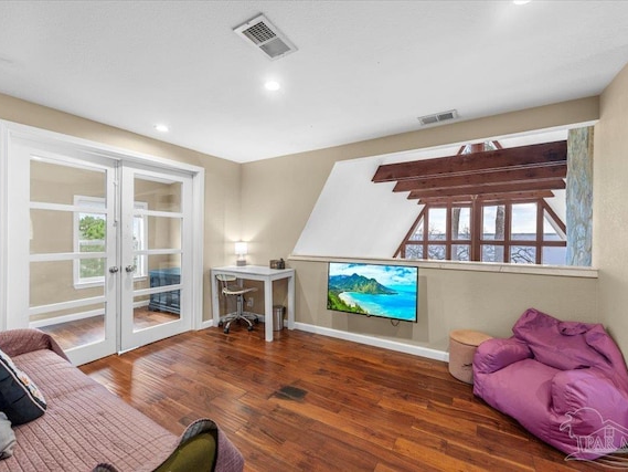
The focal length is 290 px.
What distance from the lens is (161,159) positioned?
11.8 ft

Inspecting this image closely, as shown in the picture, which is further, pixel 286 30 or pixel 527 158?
pixel 527 158

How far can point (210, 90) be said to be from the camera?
7.74 feet

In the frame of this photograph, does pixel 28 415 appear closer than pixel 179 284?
Yes

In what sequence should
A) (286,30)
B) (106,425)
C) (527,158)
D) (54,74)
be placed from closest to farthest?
1. (106,425)
2. (286,30)
3. (54,74)
4. (527,158)

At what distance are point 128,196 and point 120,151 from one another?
501 mm

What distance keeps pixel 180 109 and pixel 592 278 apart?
13.2 feet

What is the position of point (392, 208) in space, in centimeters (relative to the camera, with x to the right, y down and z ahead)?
(158, -56, 580)

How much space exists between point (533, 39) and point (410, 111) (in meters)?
1.07

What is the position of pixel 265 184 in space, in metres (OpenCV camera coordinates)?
(-0.76, -0.81, 4.46)

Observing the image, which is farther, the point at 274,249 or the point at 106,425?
the point at 274,249

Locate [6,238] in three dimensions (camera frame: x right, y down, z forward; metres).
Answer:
(-2.69, 0.02, 2.48)

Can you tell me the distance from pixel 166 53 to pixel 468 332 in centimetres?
350

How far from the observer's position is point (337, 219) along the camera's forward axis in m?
4.59

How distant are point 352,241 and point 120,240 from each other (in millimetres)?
3599

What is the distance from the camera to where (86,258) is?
306 cm

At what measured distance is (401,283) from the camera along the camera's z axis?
3244mm

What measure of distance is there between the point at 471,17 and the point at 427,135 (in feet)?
5.30

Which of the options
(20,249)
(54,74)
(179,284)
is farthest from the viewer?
(179,284)

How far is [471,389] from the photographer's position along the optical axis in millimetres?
2563

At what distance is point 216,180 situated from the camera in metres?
4.32

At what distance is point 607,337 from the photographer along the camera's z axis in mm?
2134

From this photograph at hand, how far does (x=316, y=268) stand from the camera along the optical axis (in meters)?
4.05
